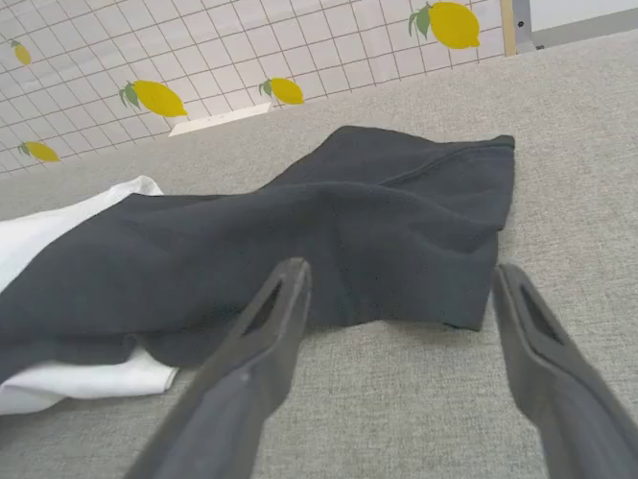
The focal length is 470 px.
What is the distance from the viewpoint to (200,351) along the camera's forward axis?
0.22m

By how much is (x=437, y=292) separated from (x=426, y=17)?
0.73 m

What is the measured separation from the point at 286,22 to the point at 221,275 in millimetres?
727

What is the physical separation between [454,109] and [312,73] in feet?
2.11

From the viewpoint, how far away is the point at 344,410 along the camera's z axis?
0.17 m

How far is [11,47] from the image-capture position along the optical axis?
3.116ft

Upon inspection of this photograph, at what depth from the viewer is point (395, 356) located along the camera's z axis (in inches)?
7.08

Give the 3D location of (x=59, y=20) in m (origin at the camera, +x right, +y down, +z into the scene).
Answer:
(-0.466, -0.395, 0.896)

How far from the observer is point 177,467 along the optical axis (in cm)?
6.5

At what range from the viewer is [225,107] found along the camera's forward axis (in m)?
0.97

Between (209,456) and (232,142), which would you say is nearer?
(209,456)

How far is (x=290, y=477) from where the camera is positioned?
0.545 ft

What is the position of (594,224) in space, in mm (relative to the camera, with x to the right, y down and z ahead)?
(118, -6, 190)

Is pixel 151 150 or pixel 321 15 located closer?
pixel 151 150

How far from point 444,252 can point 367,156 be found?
102 mm

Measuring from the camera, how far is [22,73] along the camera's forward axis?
0.99 meters

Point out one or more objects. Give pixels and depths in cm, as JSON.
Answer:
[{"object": "garment", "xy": [306, 242], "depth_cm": 21.5}]

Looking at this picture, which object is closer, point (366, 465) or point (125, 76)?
point (366, 465)
